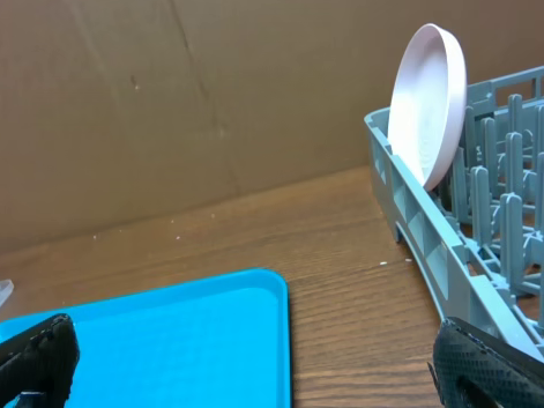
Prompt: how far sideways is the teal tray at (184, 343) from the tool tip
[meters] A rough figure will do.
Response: 0.07 m to the left

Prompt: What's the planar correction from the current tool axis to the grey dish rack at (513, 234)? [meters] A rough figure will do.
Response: 0.19 m to the right / 0.07 m down

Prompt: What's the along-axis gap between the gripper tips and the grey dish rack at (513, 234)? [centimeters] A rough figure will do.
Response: 17 cm

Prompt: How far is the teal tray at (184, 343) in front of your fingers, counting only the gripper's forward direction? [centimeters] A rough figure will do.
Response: 20 cm

